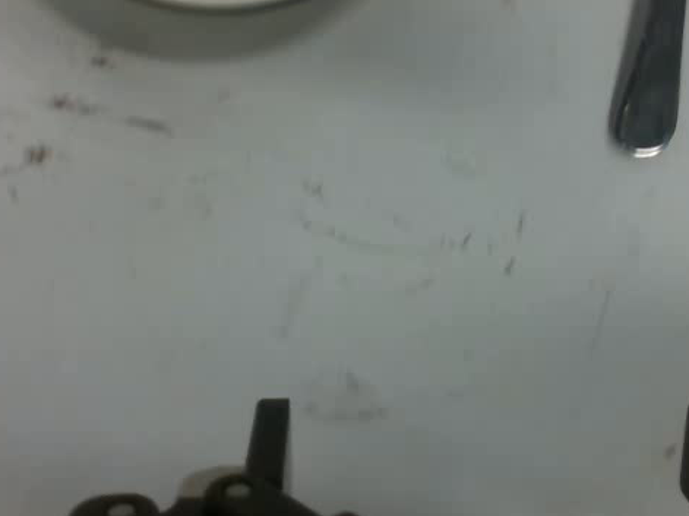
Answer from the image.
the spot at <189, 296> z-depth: 0.340 m
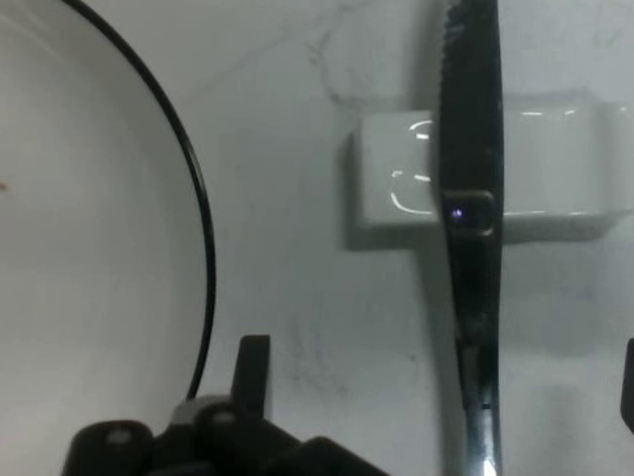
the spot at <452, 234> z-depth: 0.207 m
